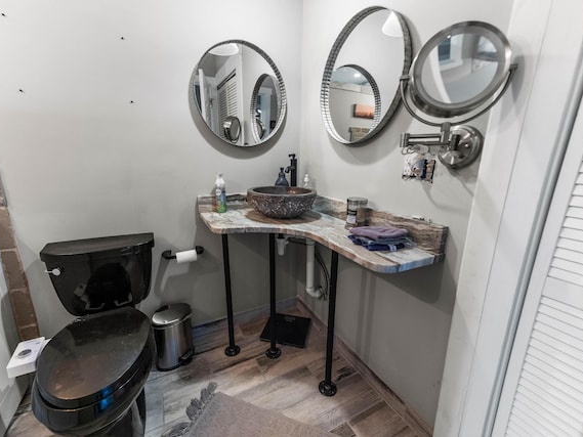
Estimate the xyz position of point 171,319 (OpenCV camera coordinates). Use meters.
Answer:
(-0.68, 0.57, 1.41)

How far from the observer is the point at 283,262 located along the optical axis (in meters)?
1.93

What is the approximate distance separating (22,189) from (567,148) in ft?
6.65

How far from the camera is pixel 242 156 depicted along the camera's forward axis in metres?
1.59

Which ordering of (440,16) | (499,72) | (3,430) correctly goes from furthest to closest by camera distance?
(3,430)
(440,16)
(499,72)

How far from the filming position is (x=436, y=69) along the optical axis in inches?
29.4

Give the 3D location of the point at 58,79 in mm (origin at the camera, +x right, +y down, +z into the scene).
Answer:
(-1071, -641, 1141)

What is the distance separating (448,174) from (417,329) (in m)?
0.66

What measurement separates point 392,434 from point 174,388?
1090 mm

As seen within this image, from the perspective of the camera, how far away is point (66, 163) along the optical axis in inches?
47.8

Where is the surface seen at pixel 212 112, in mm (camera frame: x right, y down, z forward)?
(-454, -610, 1440)

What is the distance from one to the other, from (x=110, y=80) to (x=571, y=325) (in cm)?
196

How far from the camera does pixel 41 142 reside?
1157 mm

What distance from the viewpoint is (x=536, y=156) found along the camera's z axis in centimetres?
68

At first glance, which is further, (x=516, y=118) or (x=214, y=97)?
(x=214, y=97)

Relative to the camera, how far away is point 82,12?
1.13 metres

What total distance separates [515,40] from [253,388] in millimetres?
1718

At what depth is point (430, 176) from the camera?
95 centimetres

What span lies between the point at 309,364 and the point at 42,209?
1635 millimetres

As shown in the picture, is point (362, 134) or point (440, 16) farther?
point (362, 134)

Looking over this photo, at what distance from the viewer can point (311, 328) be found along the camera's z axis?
5.95 ft

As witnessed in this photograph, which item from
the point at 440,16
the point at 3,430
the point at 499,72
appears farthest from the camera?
the point at 3,430

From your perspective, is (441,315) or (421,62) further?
(441,315)
